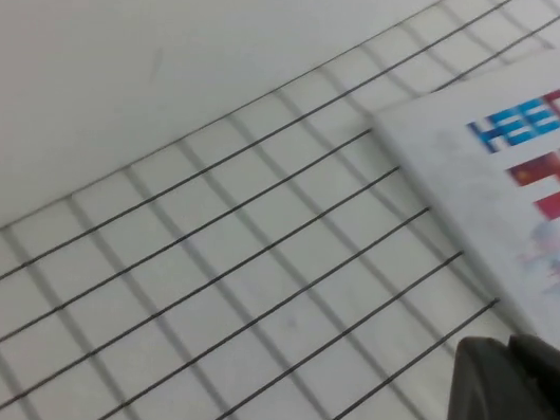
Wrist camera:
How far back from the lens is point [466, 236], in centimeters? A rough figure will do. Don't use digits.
fifty-three centimetres
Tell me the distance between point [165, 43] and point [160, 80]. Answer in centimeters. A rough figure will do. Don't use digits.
four centimetres
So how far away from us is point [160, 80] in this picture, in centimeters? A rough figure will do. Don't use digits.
forty-eight centimetres
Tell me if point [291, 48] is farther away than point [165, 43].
yes
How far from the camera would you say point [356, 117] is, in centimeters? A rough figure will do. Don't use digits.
fifty-nine centimetres
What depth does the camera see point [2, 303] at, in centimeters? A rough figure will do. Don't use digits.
forty-five centimetres
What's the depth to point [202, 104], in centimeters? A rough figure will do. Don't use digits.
fifty-four centimetres
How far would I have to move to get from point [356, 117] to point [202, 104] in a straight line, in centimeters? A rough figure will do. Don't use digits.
fifteen centimetres
